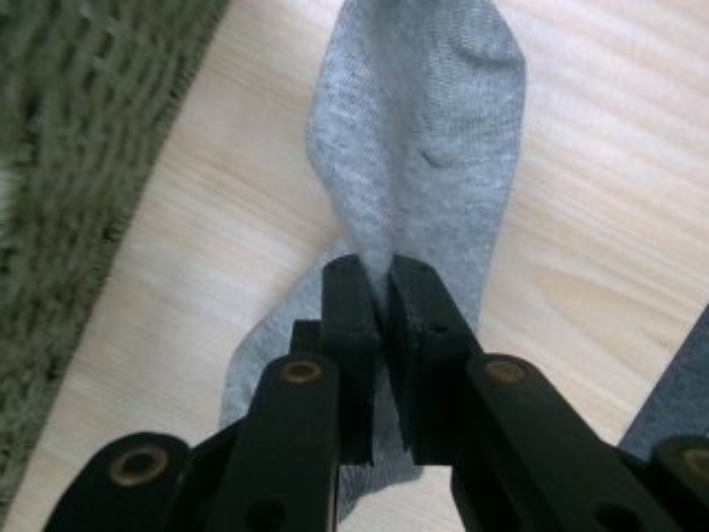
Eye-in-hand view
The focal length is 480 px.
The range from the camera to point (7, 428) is 6.0 inches.
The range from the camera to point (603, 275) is 6.7 inches.
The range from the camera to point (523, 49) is 6.3 inches.
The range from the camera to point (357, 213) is 3.9 inches.
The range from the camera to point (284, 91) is 6.4 inches.
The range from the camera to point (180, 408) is 7.1 inches.
